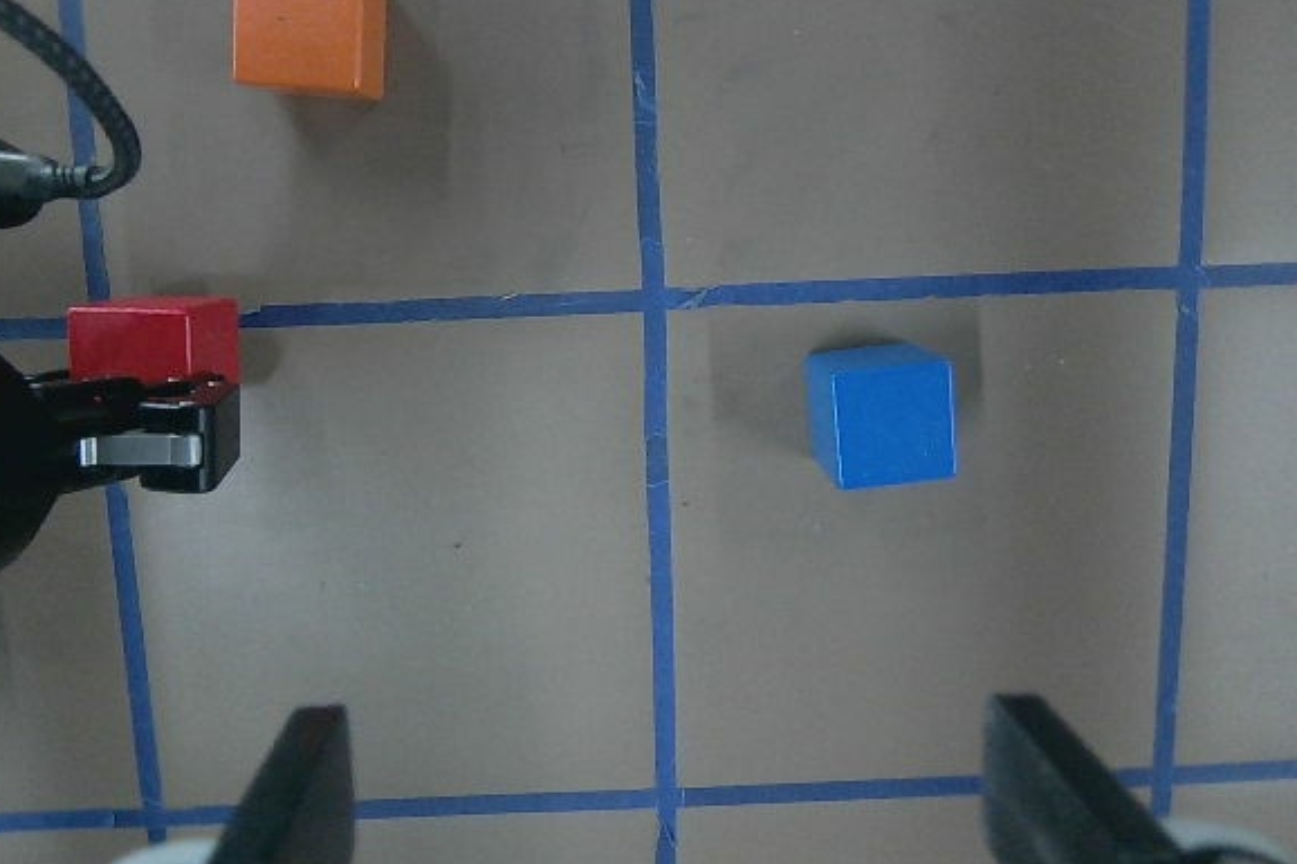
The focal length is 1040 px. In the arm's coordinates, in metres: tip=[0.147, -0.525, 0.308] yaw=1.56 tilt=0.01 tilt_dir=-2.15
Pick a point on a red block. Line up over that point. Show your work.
Red block: pixel (158, 337)
Spot straight below the gripper: (618, 416)
Offset right in the picture ≈ -0.178 m
Offset up in the picture ≈ 0.044 m
Picture right, in the arm's axes = (cos(yaw), sin(yaw)) = (cos(1.56), sin(1.56)) = (0.011, 1.000)
Picture up, in the arm's axes = (-sin(yaw), cos(yaw)) = (-1.000, 0.011)
Move = offset right × picture right + offset up × picture up = -0.178 × (0.011, 1.000) + 0.044 × (-1.000, 0.011) = (-0.046, -0.178) m
Goal = tip + move = (0.147, -0.525) + (-0.046, -0.178) = (0.101, -0.703) m
Length of the move = √((-0.046)² + (-0.178)²) = 0.184 m
Lined up before the move (within 0.02 m)? 0.184 ≥ 0.02, so no
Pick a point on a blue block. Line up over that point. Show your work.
Blue block: pixel (880, 402)
Spot straight below the gripper: (618, 416)
Offset right in the picture ≈ 0.105 m
Offset up in the picture ≈ 0.012 m
Picture right, in the arm's axes = (cos(yaw), sin(yaw)) = (cos(1.56), sin(1.56)) = (0.011, 1.000)
Picture up, in the arm's axes = (-sin(yaw), cos(yaw)) = (-1.000, 0.011)
Move = offset right × picture right + offset up × picture up = 0.105 × (0.011, 1.000) + 0.012 × (-1.000, 0.011) = (-0.011, 0.105) m
Goal = tip + move = (0.147, -0.525) + (-0.011, 0.105) = (0.136, -0.420) m
Length of the move = √((-0.011)² + 0.105²) = 0.106 m
Lined up before the move (within 0.02 m)? 0.106 ≥ 0.02, so no
